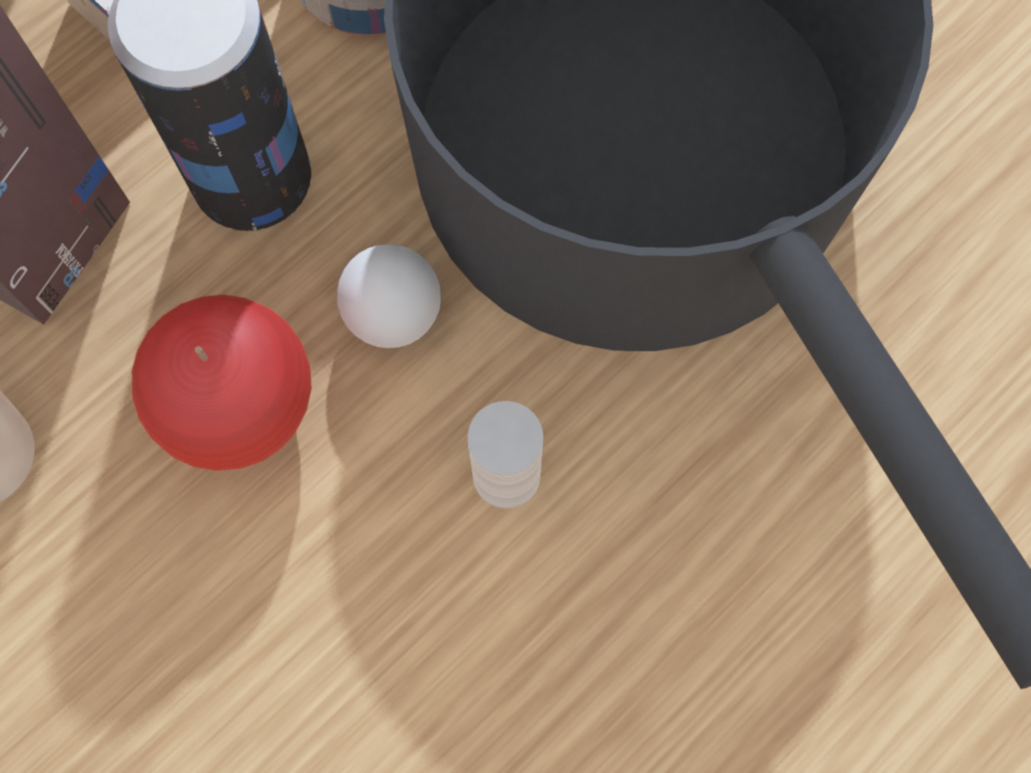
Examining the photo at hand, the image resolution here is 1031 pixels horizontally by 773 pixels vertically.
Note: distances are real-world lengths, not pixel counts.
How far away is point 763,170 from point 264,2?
241 millimetres

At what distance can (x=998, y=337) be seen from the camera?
57.7cm

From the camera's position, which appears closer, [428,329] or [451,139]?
[428,329]

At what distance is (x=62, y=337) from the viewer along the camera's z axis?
1.893 feet

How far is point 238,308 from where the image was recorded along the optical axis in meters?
0.521

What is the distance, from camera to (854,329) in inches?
17.64

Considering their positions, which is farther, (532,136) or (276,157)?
(532,136)

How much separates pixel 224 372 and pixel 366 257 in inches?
3.10

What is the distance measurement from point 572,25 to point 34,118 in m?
0.244

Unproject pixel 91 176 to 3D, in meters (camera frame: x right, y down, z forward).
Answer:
(-0.173, -0.086, 0.552)

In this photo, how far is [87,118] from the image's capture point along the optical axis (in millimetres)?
607

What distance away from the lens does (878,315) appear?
1.901 ft

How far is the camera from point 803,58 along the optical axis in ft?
2.002

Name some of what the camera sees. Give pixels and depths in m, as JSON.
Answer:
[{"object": "can", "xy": [216, 105], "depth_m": 0.482}, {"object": "ball", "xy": [388, 295], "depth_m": 0.538}]

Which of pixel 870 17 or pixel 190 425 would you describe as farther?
pixel 870 17

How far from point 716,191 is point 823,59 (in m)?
0.080

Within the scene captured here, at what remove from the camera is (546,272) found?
50.5cm

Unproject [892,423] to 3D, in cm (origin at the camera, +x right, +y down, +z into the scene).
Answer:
(12.1, 1.2, 43.3)
